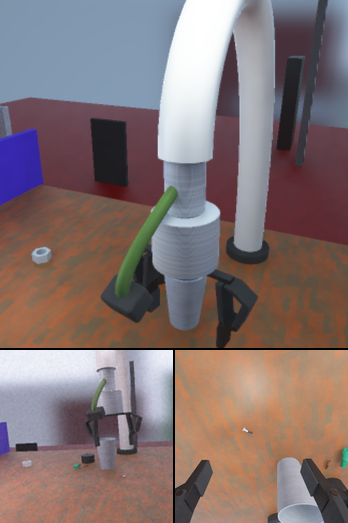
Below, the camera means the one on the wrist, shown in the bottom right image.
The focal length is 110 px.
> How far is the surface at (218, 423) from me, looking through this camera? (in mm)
198 millimetres.
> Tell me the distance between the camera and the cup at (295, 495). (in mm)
154 millimetres.
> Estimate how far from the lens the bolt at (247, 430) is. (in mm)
200 millimetres.
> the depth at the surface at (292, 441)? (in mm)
215 millimetres.
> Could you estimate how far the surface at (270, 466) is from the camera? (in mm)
249 millimetres.
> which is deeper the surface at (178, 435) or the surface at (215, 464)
The surface at (215, 464).
